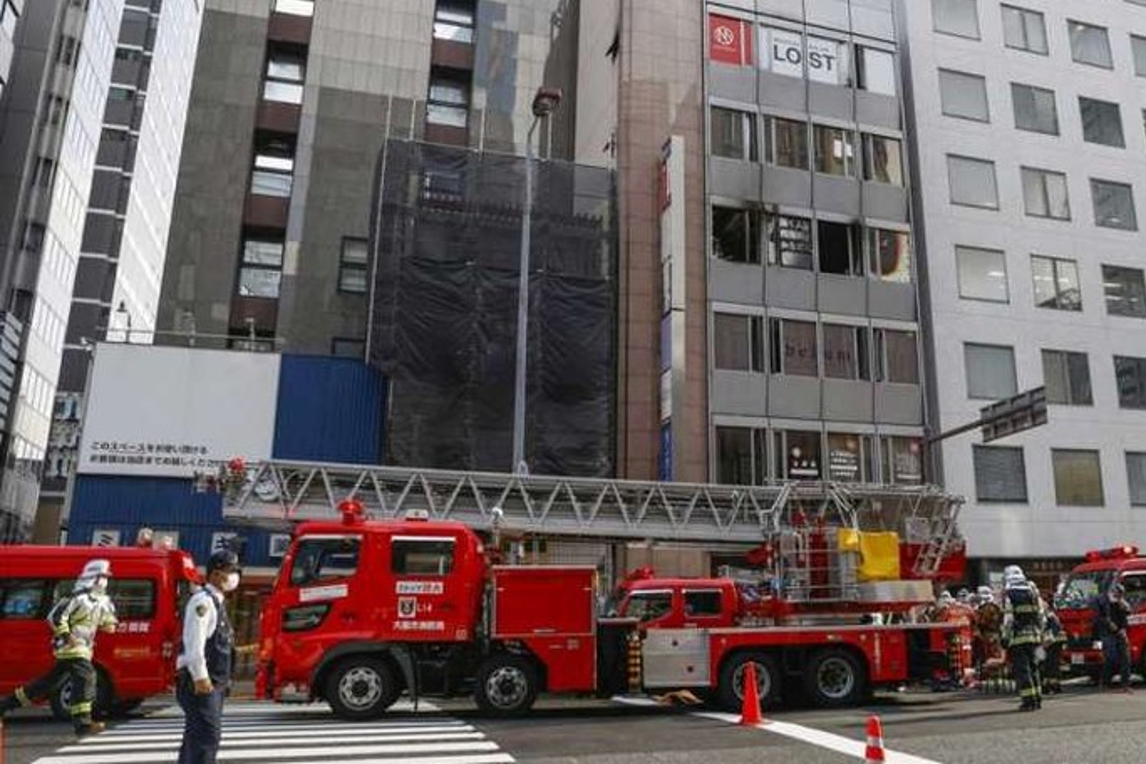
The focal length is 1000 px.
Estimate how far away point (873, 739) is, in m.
6.809
